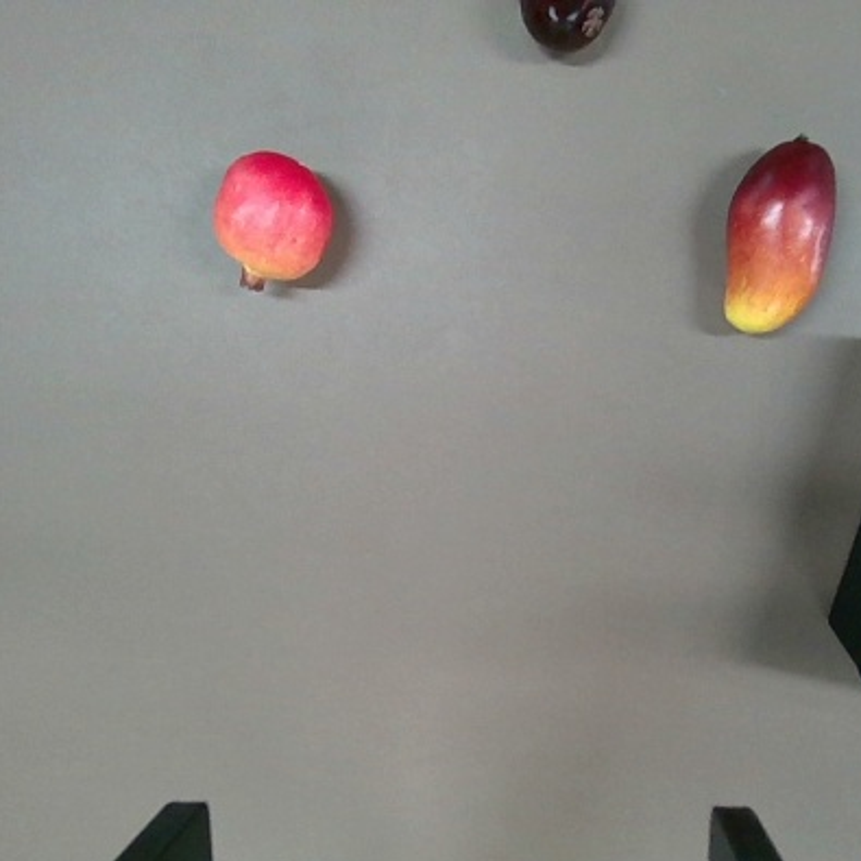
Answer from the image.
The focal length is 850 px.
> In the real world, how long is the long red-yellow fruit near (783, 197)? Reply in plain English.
In the real world, the longest dimension of the long red-yellow fruit near (783, 197) is about 118 mm.
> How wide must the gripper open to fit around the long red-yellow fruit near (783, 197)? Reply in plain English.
To fit around the long red-yellow fruit near (783, 197), the fingers should spread 64 mm.
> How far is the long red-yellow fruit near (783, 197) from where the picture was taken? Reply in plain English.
The long red-yellow fruit near (783, 197) appears at a camera distance of 528 mm.
